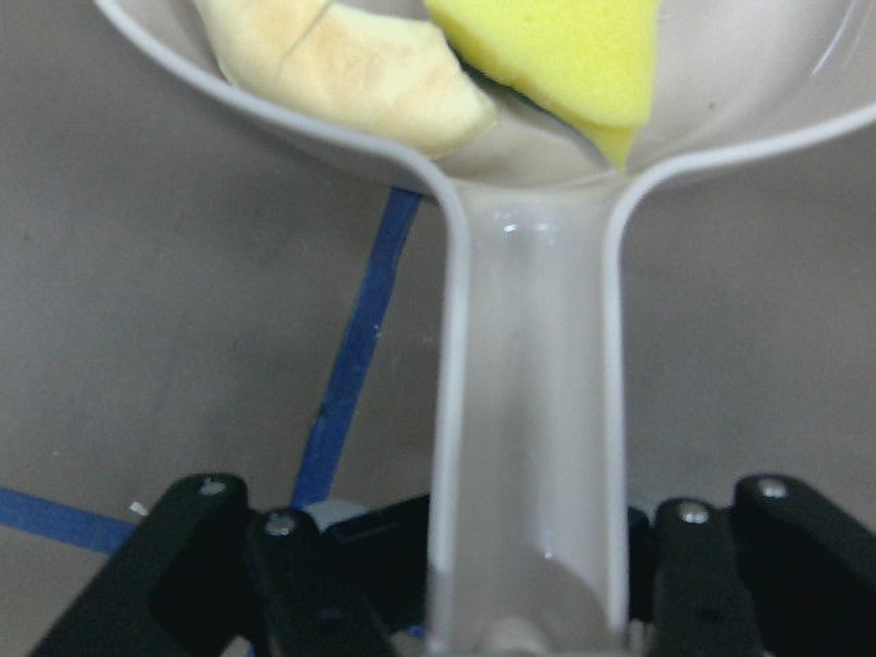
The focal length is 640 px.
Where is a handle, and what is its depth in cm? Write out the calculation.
Location: (527, 534)
Edge pixels: (440, 414), (622, 414)
Size in the image = 622 - 440 = 182 px
Physical size ≈ 3.4 cm
Depth = focal length * physical size / size in the image = 640 * 3.4 / 182 = 12.0 cm
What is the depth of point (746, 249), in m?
0.22
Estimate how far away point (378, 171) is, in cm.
18.0
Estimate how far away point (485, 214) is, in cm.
13.8
